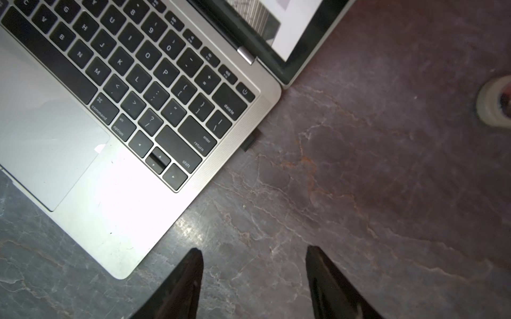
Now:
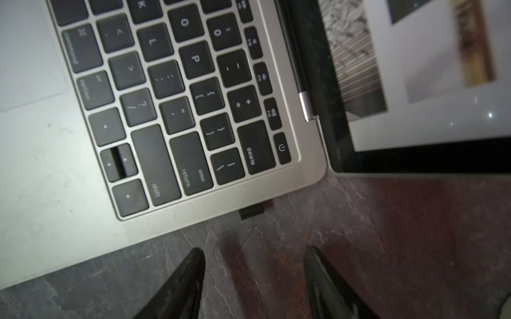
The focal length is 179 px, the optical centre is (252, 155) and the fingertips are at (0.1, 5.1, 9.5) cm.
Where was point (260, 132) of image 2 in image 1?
[226, 91]
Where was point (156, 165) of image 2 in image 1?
[178, 149]
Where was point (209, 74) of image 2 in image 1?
[178, 75]
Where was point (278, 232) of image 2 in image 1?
[275, 148]
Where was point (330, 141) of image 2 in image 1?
[272, 67]
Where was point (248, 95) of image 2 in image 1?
[207, 72]
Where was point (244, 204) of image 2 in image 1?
[240, 141]
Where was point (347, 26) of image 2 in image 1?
out of view
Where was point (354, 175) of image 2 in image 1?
[296, 77]
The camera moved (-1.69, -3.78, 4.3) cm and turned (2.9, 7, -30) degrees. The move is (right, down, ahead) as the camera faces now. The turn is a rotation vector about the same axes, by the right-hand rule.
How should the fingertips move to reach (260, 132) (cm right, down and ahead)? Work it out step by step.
In image 1: (226, 91)
Lens distortion: small
With the camera's turn undone = (226, 91) rotated by (-2.9, -7, 30) degrees = (238, 90)
Shift in y = 90 - 132 = -42 px
Pixels from centre = 90 - 155 = -65 px
Depth = (focal length * move down - pixels from centre * move ahead) / shift = (179 * (-3.78) - (-65) * 4.3) / (-42) = (-676.62 - (-279.5)) / (-42) = -397.12 / (-42) = 9.5 cm
Right of the camera = (x - centre x) * depth / focal length = (260 - 252) * 9.5 / 179 = 0.4 cm
Down from the camera = (y - centre y) * depth / focal length = (132 - 155) * 9.5 / 179 = -1.2 cm
Offset = (right, down, depth) - fingertips = (0.4, -1.2, 9.5) - (0.1, 5.1, 9.5) = (0.3, -6.3, 0.0) cm
Would the fingertips close on that exact spot? no
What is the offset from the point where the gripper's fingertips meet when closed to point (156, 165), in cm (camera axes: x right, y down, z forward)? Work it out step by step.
In image 1: (178, 149)
Lens distortion: small
With the camera's turn undone = (178, 149) rotated by (-2.9, -7, 30) degrees = (164, 114)
Shift in y = 114 - 165 = -51 px
Pixels from centre = 114 - 155 = -41 px
Depth = (focal length * move down - pixels from centre * move ahead) / shift = (179 * (-3.78) - (-41) * 4.3) / (-51) = (-676.62 - (-176.3)) / (-51) = -500.32 / (-51) = 9.8 cm
Right of the camera = (x - centre x) * depth / focal length = (156 - 252) * 9.8 / 179 = -5.3 cm
Down from the camera = (y - centre y) * depth / focal length = (165 - 155) * 9.8 / 179 = 0.5 cm
Offset = (right, down, depth) - fingertips = (-5.3, 0.5, 9.8) - (0.1, 5.1, 9.5) = (-5.4, -4.6, 0.3) cm
Would the fingertips close on that exact spot? no
